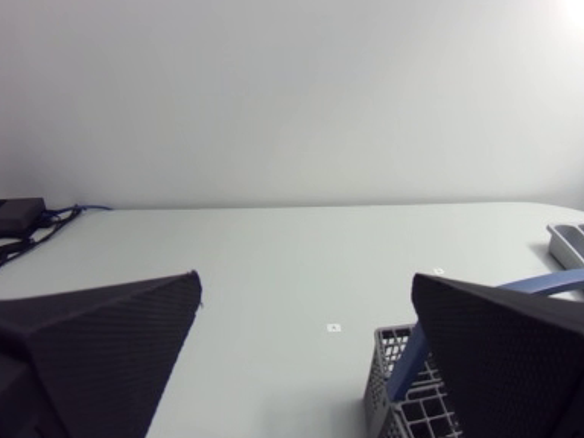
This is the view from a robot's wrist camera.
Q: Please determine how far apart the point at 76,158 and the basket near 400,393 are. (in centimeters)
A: Roughly 82.3 centimeters.
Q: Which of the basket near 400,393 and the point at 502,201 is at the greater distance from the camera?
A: The point at 502,201.
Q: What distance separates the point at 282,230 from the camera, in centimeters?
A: Roughly 70.0 centimeters.
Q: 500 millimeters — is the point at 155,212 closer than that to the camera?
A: No.
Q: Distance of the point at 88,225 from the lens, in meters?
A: Roughly 0.700 meters.
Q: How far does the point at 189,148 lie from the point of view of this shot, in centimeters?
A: Roughly 72.4 centimeters.
